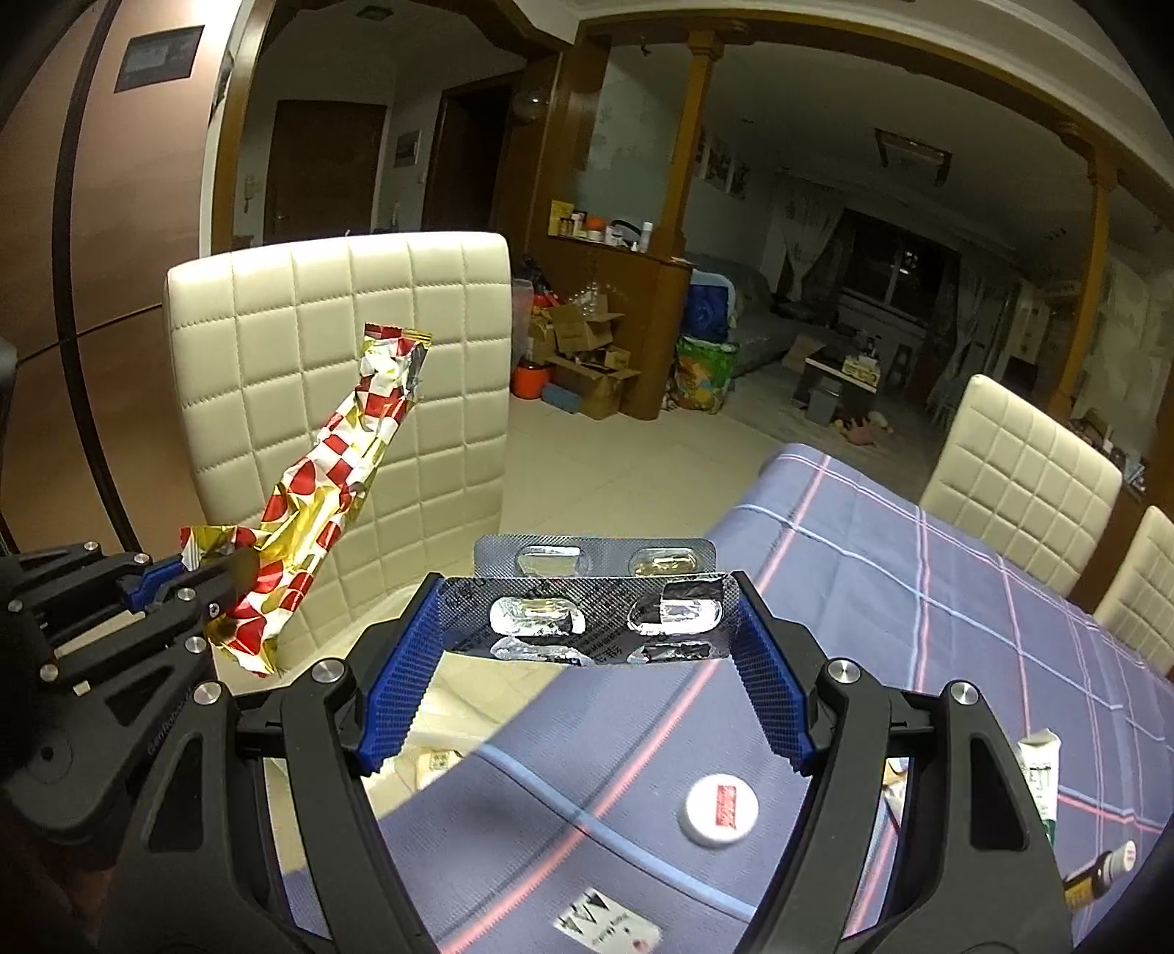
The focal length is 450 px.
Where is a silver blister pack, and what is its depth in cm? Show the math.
Position in the image: (519, 555)
Opposite edges: (474, 555), (715, 555)
Apparent span = 715 - 474 = 241 px
Actual span ≈ 7.1 cm
Distance = focal length · actual span / apparent span = 450 · 7.1 / 241 = 13.3 cm
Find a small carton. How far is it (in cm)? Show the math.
Position in the image: (601, 389)
Opposite edges: (586, 414), (594, 368)
Apparent span = √((594 - 586)² + (414 - 368)²) = 47 px
Actual span ≈ 25.0 cm
Distance = focal length · actual span / apparent span = 450 · 25.0 / 47 = 239.4 cm
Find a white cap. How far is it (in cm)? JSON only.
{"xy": [719, 813], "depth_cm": 16.5}
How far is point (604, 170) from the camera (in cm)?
227.3
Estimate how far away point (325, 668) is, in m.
0.067
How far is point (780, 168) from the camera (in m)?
4.440
